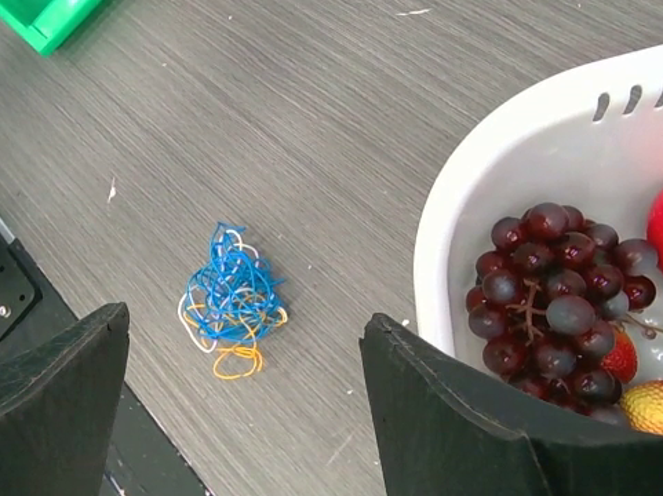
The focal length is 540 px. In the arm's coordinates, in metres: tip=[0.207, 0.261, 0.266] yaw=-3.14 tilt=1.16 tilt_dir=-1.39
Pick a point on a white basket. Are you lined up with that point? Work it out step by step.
White basket: at (596, 138)
Where the gripper would land if it went straight down: (379, 366)
Offset right in the picture ~ 0.123 m
Offset up in the picture ~ 0.097 m
Picture right, in the arm's axes = (cos(yaw), sin(yaw)) = (cos(-3.14), sin(-3.14)) = (-1.000, -0.002)
Picture up, in the arm's axes = (-sin(yaw), cos(yaw)) = (0.002, -1.000)
Move = offset right * picture right + offset up * picture up = 0.123 * (-1.000, -0.002) + 0.097 * (0.002, -1.000) = (-0.123, -0.097) m
Goal = tip + move = (0.207, 0.261) + (-0.123, -0.097) = (0.084, 0.164) m
Length of the move = sqrt((-0.123)**2 + (-0.097)**2) = 0.157 m
Lined up (within 0.02 m)? 0.157 >= 0.02, so no
